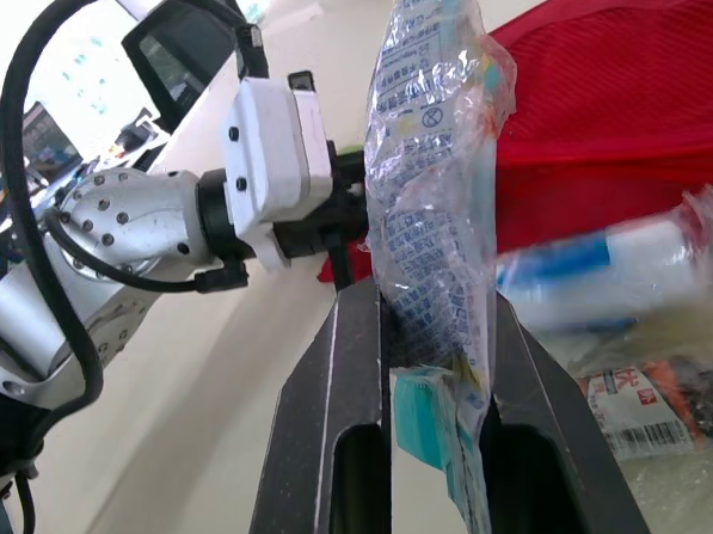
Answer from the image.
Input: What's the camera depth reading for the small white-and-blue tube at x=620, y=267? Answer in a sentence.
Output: Measured from the camera, the small white-and-blue tube at x=620, y=267 is 16.3 centimetres away.
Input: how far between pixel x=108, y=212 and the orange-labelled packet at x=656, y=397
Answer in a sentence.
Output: The 3D distance between pixel x=108, y=212 and the orange-labelled packet at x=656, y=397 comes to 22.6 centimetres.
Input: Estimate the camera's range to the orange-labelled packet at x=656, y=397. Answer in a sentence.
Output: The scene depth at the orange-labelled packet at x=656, y=397 is 12.9 centimetres.
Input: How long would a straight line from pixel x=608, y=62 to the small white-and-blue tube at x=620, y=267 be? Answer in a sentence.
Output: Pixel x=608, y=62 and the small white-and-blue tube at x=620, y=267 sit about 10.7 centimetres from each other.
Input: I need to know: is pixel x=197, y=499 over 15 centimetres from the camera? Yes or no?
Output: Yes
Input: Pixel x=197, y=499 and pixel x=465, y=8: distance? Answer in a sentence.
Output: From pixel x=197, y=499 to pixel x=465, y=8 it is 25.9 centimetres.
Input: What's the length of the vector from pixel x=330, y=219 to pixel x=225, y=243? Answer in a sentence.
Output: The distance from pixel x=330, y=219 to pixel x=225, y=243 is 5.2 centimetres.
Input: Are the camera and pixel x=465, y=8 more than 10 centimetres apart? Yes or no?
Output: No
